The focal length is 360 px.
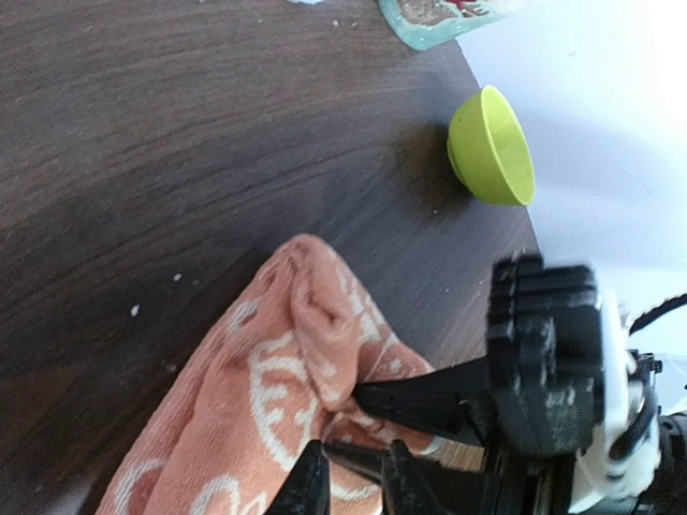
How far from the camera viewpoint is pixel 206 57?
147 millimetres

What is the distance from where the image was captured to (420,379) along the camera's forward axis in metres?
0.152

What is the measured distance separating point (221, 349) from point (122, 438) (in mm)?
52

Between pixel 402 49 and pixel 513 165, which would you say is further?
pixel 513 165

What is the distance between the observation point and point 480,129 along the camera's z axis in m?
0.251

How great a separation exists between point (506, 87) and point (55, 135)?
1.676 feet

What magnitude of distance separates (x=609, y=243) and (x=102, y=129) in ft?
1.968

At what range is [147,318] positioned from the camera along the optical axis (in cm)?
11.8

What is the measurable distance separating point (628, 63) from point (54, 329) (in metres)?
0.587

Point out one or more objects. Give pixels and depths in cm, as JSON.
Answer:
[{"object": "cloth", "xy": [356, 482], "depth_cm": 15.2}, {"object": "lime green bowl", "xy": [492, 144], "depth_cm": 24.5}]

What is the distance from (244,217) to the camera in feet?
0.506

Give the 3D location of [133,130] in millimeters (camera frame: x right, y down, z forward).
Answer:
(-88, -56, 121)

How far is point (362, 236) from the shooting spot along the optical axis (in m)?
0.207

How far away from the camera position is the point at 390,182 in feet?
0.769

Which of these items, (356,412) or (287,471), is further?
(356,412)

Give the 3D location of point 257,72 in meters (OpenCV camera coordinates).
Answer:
(-0.051, -0.104, 0.168)

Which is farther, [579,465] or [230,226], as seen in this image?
[230,226]

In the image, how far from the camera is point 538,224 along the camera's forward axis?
1.680ft
